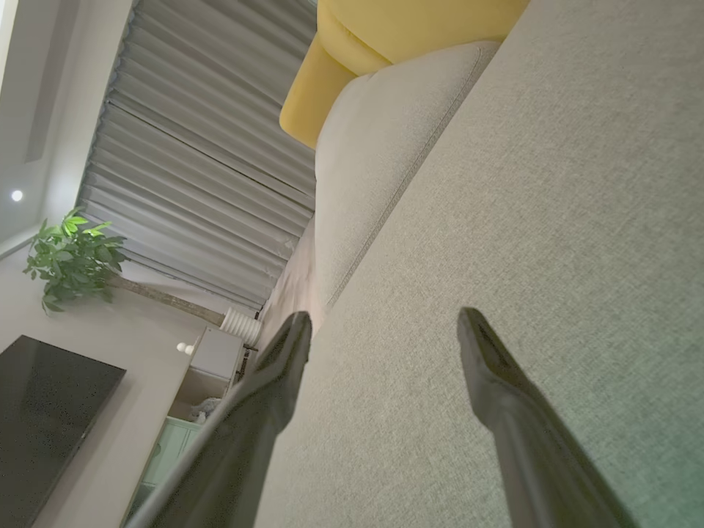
Input: Give me the depth of point (233, 324).
Output: About 3.52 meters.
Input: Please compare point (139, 339) and point (331, 92) and say which is nearer to the camera.
Output: Point (331, 92).
Input: Estimate the camera's range to point (265, 252).
Output: About 4.13 meters.
Input: distance from camera to point (118, 472)?
Output: About 2.24 meters.
Input: Report the depth value at point (79, 289).
Output: About 3.13 meters.
Input: What's the spatial distance between point (139, 339) and point (331, 92)?
Output: About 2.57 meters.
Input: How far does point (118, 472) sit from point (265, 252)?
Output: About 2.43 meters.
